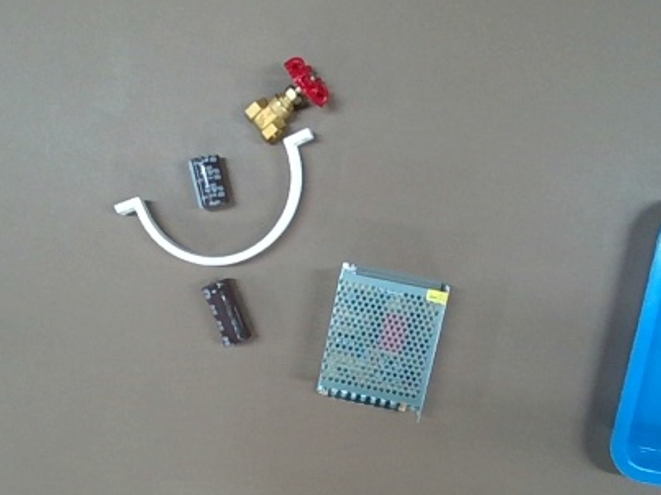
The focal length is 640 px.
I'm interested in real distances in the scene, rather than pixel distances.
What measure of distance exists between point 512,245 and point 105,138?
404mm

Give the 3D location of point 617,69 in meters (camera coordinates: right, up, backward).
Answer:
(0.260, 0.161, -0.599)

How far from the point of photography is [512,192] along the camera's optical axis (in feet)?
1.99

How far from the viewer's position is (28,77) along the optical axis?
0.62 meters

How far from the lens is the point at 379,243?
0.61 metres

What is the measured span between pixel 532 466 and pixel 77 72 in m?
0.59

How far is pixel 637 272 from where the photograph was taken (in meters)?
0.61

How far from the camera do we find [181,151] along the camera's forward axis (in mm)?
617

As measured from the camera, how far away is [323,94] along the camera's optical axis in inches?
22.91

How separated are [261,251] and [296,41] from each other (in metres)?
0.20

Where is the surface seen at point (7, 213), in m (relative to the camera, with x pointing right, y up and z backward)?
(-0.323, 0.034, -0.626)

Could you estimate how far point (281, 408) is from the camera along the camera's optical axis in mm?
624

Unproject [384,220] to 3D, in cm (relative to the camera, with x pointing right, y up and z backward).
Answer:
(5.1, 2.5, -61.3)

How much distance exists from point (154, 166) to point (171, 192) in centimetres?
3.0

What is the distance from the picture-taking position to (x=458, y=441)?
0.62 metres

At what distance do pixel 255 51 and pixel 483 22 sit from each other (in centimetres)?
21.1

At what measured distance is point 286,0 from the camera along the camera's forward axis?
1.994ft

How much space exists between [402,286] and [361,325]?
5.2cm
